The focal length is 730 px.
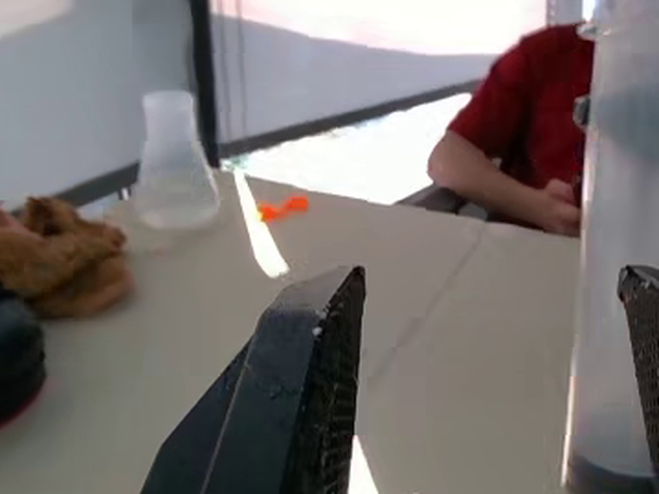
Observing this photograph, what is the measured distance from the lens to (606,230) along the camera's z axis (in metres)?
0.182

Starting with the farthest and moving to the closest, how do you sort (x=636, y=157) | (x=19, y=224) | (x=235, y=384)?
(x=19, y=224), (x=636, y=157), (x=235, y=384)

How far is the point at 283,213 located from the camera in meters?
0.820

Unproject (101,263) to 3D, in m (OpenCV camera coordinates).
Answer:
(-0.194, 0.014, 0.661)

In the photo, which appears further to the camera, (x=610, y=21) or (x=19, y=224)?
(x=19, y=224)

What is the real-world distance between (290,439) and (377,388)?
1.546 feet

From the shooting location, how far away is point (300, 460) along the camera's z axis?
65 millimetres

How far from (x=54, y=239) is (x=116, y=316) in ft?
0.324

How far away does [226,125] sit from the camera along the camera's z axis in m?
1.272

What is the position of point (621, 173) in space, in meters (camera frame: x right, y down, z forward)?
(0.074, -0.019, 0.176)

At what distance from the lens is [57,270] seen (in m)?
0.623

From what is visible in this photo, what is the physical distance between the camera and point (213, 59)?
47.79 inches

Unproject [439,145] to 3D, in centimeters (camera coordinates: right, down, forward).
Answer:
(19.0, -17.4, 123.7)

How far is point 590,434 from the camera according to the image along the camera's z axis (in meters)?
0.189

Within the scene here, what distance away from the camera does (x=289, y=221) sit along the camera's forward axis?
2.627ft

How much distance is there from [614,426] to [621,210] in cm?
5.7

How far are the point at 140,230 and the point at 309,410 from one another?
0.727m

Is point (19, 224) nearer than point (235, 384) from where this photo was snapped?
No

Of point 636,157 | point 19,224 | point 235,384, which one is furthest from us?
point 19,224

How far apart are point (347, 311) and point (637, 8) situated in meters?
0.124

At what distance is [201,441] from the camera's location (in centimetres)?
6.7

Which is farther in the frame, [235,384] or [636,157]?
[636,157]
